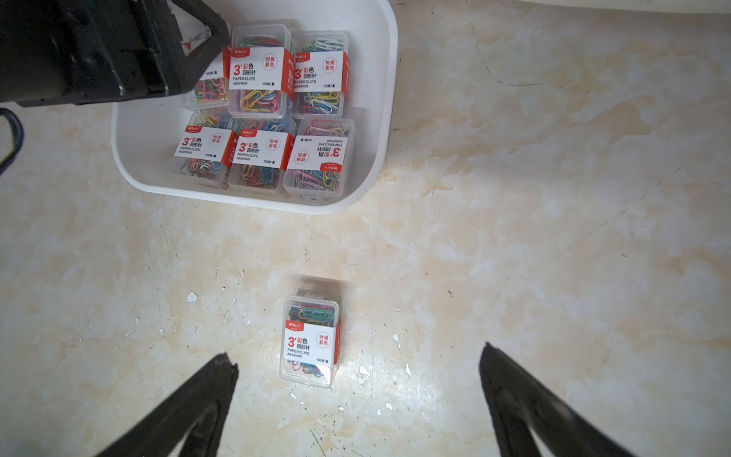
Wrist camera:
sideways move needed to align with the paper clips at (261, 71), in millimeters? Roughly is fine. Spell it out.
Eighty-five millimetres to the left

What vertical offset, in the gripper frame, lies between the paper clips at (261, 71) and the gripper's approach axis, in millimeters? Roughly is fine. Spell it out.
Ninety-eight millimetres up

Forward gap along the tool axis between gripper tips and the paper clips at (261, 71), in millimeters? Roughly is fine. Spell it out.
One hundred eighty-six millimetres

